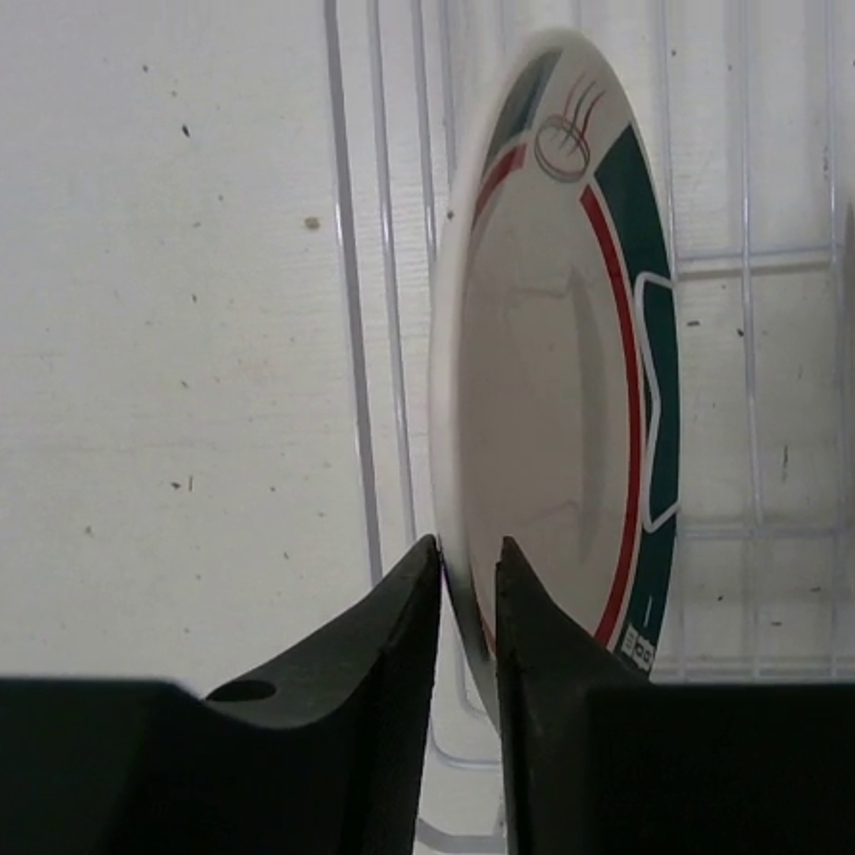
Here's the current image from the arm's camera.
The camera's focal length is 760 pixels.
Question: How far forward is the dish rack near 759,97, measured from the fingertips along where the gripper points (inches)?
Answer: Approx. 8.7 in.

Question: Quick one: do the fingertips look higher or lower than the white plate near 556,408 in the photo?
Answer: The fingertips are lower in the photo.

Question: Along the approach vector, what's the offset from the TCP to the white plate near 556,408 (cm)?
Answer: 6.0 cm along the approach axis.

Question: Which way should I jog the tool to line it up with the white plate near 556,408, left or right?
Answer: Right, as far as I can tell.

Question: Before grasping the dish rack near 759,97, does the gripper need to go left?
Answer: no

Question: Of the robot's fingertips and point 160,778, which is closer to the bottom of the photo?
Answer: Point 160,778 is closer to the bottom edge than the robot's fingertips.

